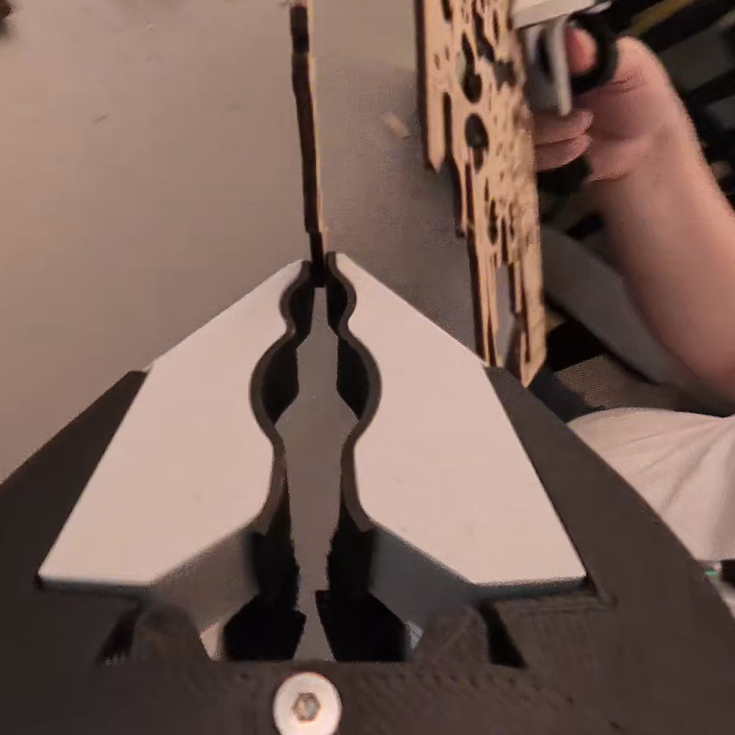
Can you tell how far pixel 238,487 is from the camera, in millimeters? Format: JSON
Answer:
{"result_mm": 76}
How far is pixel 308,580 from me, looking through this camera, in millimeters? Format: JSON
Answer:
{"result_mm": 216}
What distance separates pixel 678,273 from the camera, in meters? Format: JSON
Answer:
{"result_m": 0.400}
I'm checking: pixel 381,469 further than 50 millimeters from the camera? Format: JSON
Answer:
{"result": true}
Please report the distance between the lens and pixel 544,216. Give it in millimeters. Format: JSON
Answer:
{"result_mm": 1456}
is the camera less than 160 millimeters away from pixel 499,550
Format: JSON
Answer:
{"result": true}
